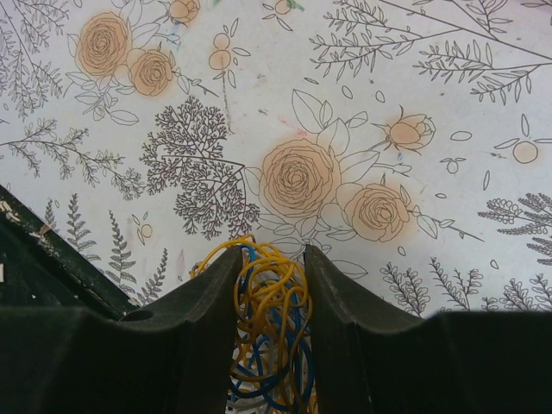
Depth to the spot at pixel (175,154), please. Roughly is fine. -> Somewhere near 19 cm.
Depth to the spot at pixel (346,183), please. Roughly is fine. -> Somewhere near 16 cm.
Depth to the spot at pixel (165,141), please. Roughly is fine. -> Somewhere near 19 cm.
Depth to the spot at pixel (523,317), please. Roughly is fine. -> Somewhere near 3 cm.
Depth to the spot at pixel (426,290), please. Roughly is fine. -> Somewhere near 15 cm.
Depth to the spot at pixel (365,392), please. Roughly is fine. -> Somewhere near 6 cm.
